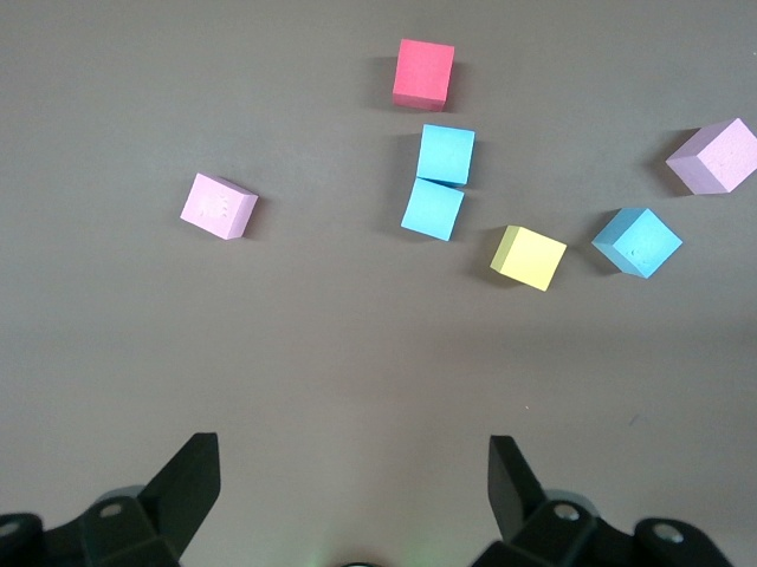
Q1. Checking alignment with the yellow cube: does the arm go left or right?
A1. right

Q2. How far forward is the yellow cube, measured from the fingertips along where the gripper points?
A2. roughly 39.1 centimetres

